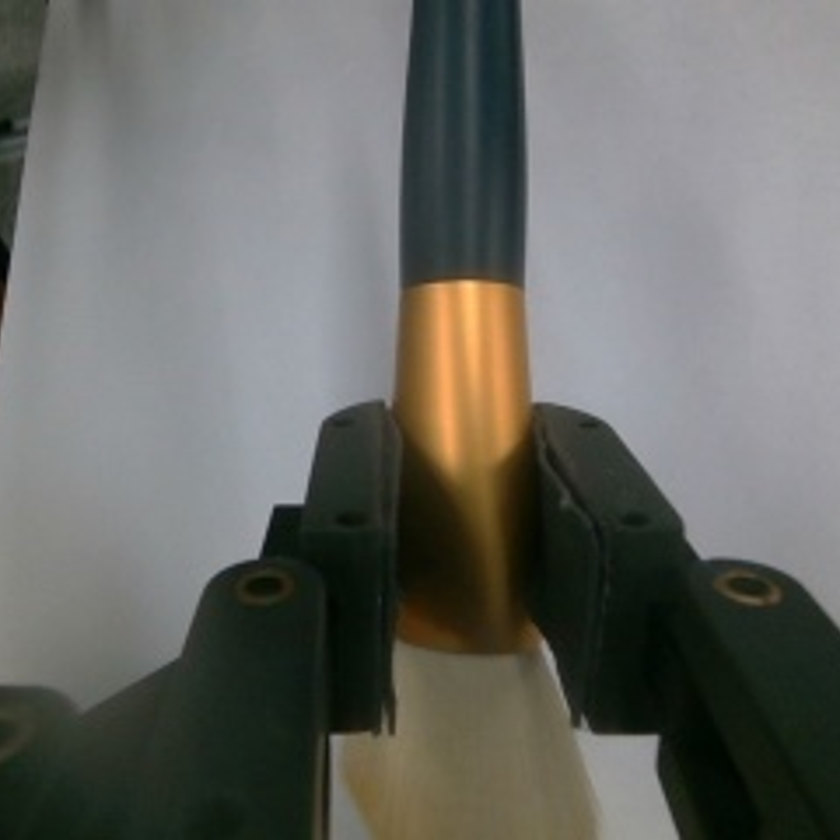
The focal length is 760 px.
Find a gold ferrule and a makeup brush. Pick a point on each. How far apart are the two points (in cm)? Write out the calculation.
Gold ferrule: at (460, 400), depth ~ 8.3 cm
Makeup brush: at (477, 775), depth ~ 7.9 cm
Offset across the image ~ 3.9 cm
Depth offset = 8.3 - 7.9 = 0.4 cm
Total distance = sqrt(offset across the image**2 + depth offset**2) = sqrt(3.9**2 + 0.4**2) = 3.9 cm
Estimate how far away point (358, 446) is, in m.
0.082
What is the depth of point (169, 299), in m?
0.225
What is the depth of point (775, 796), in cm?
4.8
